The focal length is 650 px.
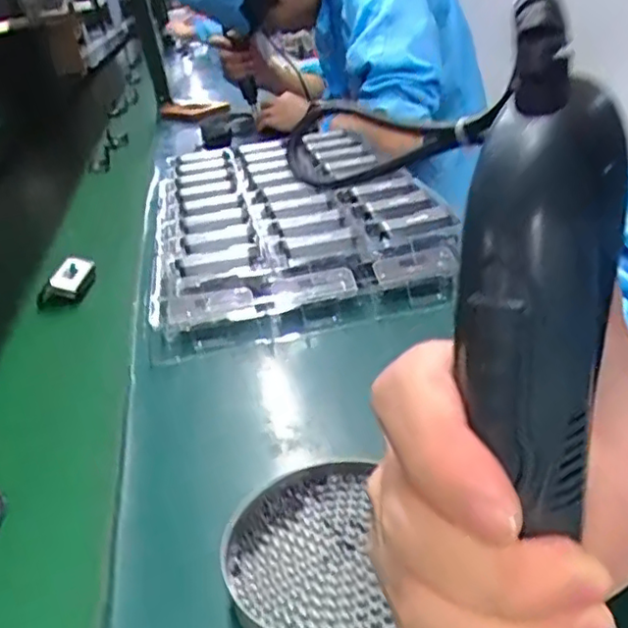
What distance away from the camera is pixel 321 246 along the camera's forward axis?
590mm

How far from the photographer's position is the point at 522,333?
15.1 cm

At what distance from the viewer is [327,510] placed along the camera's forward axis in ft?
1.164

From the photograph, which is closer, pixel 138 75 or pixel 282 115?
pixel 282 115

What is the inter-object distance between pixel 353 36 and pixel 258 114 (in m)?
0.306

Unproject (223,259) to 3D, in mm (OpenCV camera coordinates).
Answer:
(-81, -49, 581)

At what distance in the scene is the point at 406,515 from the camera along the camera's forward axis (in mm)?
168

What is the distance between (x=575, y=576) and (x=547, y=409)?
0.137 feet

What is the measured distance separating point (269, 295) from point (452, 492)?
16.81 inches

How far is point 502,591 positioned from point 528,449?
35 millimetres

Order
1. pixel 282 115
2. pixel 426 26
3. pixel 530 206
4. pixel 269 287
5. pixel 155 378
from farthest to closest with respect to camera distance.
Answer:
1. pixel 282 115
2. pixel 426 26
3. pixel 269 287
4. pixel 155 378
5. pixel 530 206

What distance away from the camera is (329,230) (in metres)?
0.614

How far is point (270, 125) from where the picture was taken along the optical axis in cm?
118.8

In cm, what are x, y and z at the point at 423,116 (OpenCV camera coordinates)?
(16.4, -29.6, 97.3)

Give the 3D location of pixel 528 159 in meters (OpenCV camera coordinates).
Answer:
(0.051, -0.037, 0.154)

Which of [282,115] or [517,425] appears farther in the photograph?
[282,115]

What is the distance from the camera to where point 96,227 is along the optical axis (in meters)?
1.147

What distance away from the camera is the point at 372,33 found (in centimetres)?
94.2

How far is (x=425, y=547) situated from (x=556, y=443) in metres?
0.042

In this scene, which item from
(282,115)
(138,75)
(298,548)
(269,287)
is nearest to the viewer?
(298,548)

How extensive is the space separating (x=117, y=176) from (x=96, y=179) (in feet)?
0.325

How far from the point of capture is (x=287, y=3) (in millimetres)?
1058

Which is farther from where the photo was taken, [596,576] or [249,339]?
[249,339]
